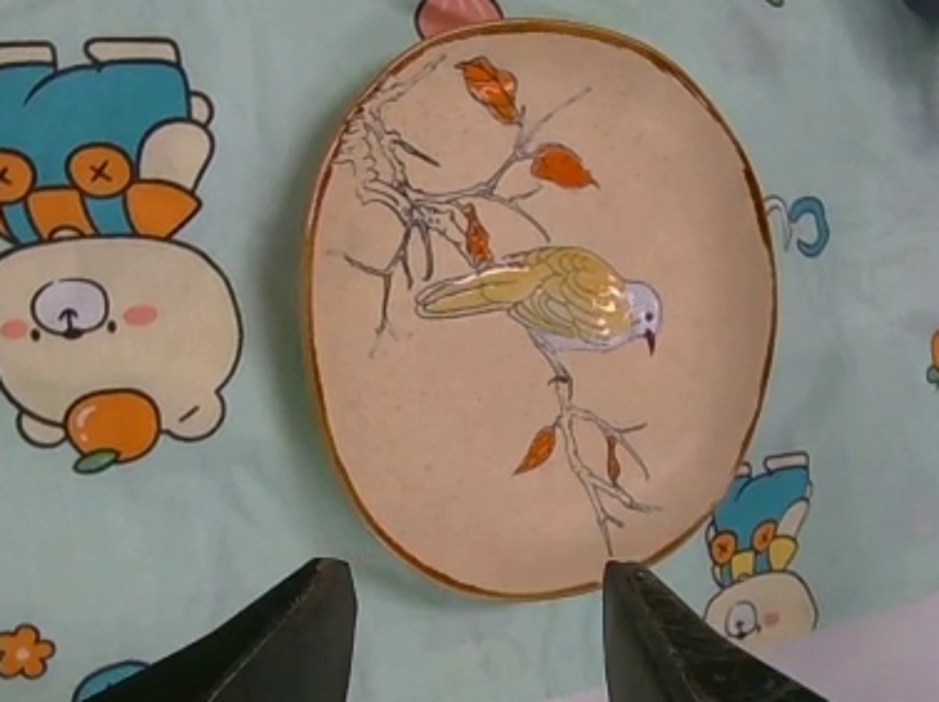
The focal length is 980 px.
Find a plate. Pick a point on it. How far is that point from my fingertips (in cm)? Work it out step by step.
Where the fingertips would meet: pixel (471, 578), depth ≈ 14.9 cm
Plate: pixel (539, 257), depth ≈ 34.5 cm
Forward = object depth - fingertip depth = 34.5 - 14.9 = 19.6 cm
Right of the fingertips ≈ 1.6 cm
Down from the fingertips ≈ -9.2 cm
Distance = √(forward² + right² + down²) = √(19.6² + 1.6² + (-9.2)²) = 21.7 cm
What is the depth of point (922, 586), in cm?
50.5
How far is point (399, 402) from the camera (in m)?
0.32
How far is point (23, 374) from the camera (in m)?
0.27
